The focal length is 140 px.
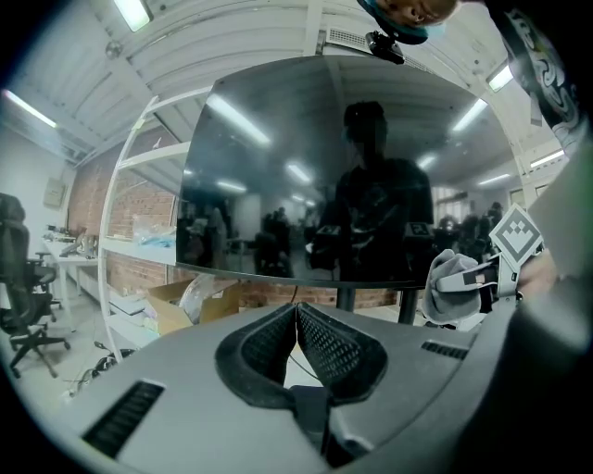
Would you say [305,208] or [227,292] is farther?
[227,292]

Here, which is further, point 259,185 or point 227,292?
point 227,292

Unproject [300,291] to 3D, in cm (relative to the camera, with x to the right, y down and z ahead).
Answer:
(3.9, 45.7, 106.9)

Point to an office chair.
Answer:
(18,305)

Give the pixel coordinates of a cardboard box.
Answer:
(170, 301)

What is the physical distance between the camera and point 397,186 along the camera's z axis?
0.230 metres

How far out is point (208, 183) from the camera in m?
0.315

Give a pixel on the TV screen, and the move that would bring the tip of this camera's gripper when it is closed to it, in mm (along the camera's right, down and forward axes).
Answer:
(343, 167), offset (87, -189, 146)

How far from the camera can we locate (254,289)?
107.0 cm

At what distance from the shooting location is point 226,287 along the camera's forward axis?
0.592 meters

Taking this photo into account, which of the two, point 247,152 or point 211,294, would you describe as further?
point 211,294

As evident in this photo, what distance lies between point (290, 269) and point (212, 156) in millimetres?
357

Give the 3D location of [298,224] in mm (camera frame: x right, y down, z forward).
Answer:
(6, -20, 274)

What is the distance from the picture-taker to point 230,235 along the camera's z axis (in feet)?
0.987

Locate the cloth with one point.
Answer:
(435, 301)

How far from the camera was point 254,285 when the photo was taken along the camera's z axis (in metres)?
1.069

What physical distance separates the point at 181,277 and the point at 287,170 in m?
1.330

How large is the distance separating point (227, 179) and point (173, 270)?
4.087ft

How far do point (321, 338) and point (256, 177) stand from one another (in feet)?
1.016

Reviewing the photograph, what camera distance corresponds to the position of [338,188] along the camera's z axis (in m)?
0.258

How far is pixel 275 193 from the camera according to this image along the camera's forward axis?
284 millimetres
